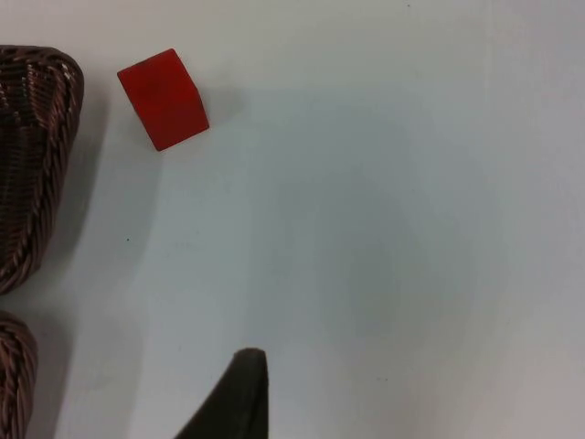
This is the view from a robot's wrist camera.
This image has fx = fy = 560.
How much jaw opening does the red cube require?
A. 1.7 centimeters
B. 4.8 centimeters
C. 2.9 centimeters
B

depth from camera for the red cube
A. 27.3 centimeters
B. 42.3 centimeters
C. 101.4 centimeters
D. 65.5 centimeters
B

